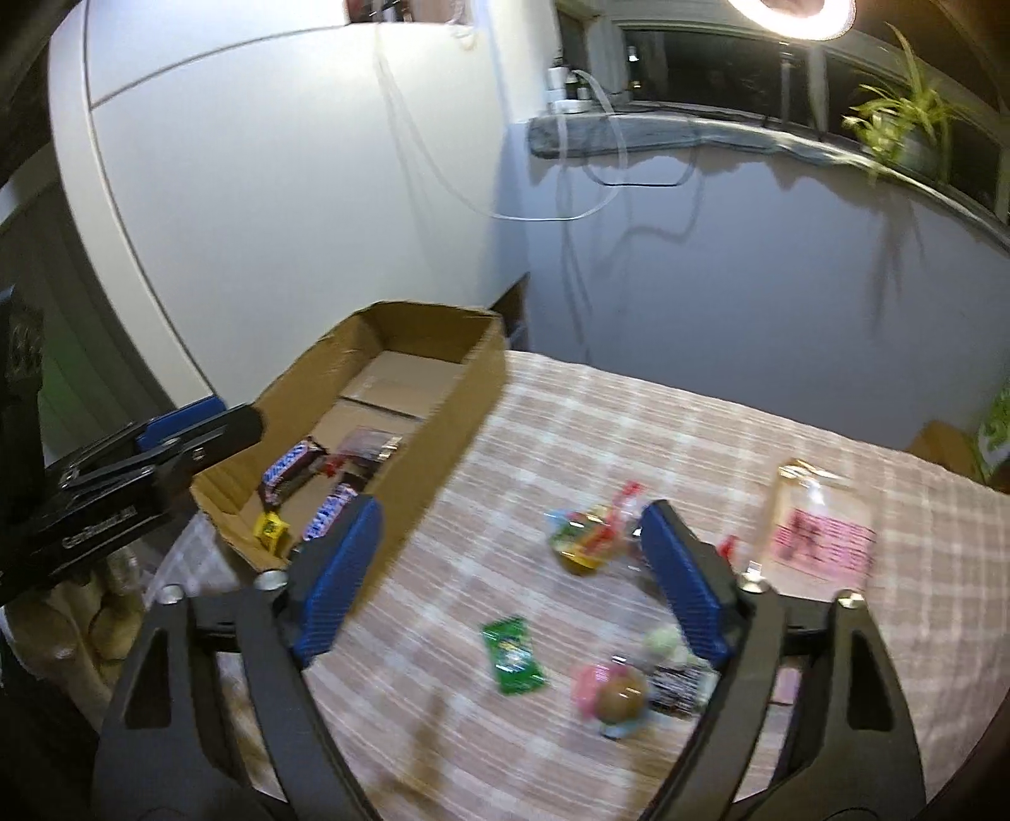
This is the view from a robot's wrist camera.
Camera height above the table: 22.7 centimetres
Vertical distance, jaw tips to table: 11.3 centimetres
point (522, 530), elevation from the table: 0.0 centimetres
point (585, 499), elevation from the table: 0.0 centimetres
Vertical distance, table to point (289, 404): 3.6 centimetres
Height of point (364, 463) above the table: 3.4 centimetres
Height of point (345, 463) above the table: 2.9 centimetres
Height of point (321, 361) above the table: 4.4 centimetres
